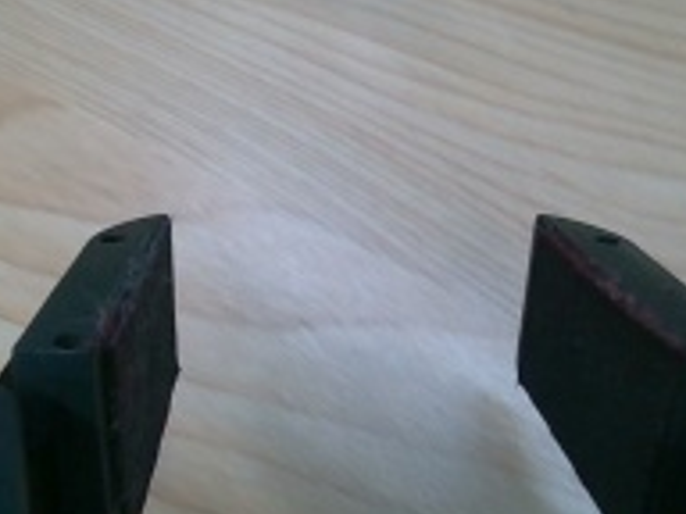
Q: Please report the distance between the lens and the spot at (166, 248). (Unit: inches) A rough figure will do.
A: 4
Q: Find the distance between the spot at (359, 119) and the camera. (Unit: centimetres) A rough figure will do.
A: 16
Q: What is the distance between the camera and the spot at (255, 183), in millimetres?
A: 153
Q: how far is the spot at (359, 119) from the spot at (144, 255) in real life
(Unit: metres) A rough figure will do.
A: 0.08
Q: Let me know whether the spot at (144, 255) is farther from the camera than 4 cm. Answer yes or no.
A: Yes
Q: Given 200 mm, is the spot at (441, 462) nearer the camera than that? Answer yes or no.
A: Yes
